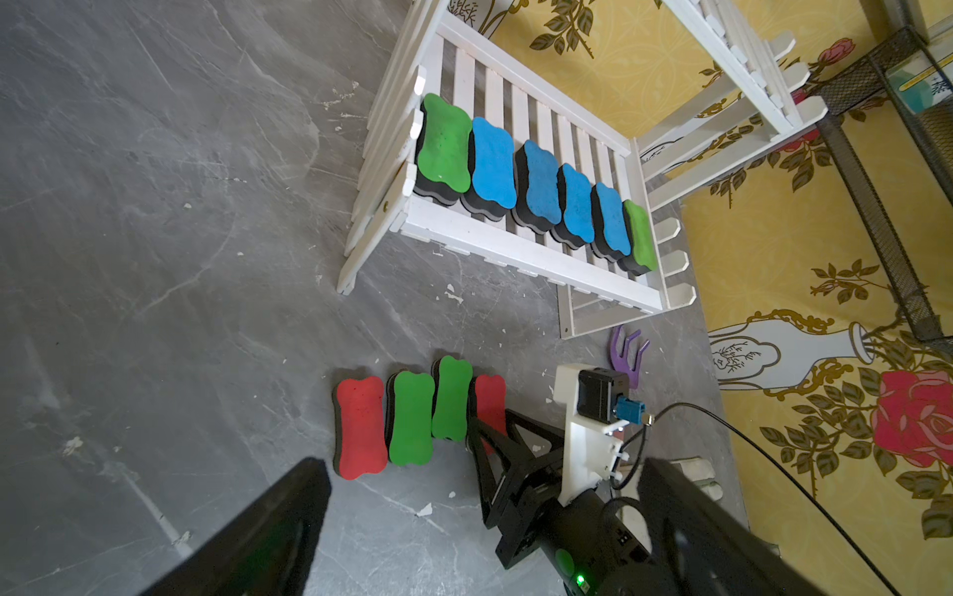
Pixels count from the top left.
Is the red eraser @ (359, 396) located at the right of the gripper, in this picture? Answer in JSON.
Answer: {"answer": false}
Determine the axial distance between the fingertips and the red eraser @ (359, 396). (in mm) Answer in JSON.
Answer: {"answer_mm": 144}
